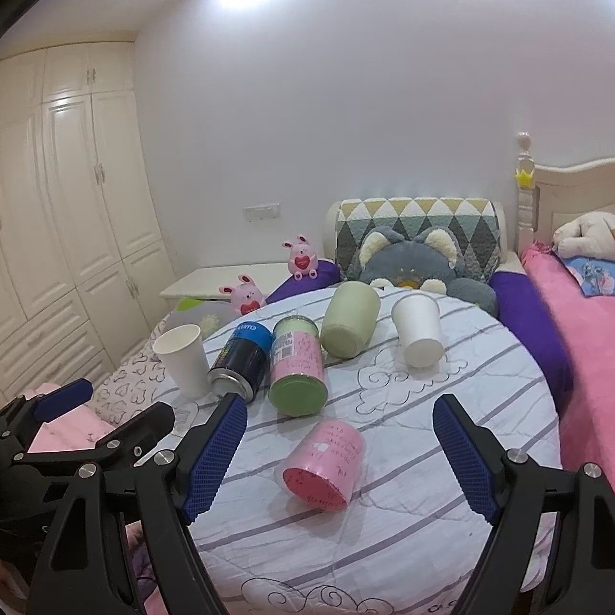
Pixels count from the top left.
If the only one of the pale green cup at 347,329 and the pink cup at 321,471 left unmoved is the one nearest the lens, is the pink cup at 321,471 left unmoved?
(A) no
(B) yes
Answer: B
Were both items moved onto the same ray from the camera without changing their distances, which would be the occluder, the pale green cup at 347,329 or the pink cup at 321,471?
(A) the pink cup
(B) the pale green cup
Answer: A
Which of the pink cup at 321,471 or the white paper cup at 416,312 leaves more empty space between itself and the top of the image?
(A) the white paper cup
(B) the pink cup
Answer: B
If the white paper cup at 416,312 is handed over to where the pink cup at 321,471 sits, which way does it travel in the image, left or right?
(A) right
(B) left
Answer: B
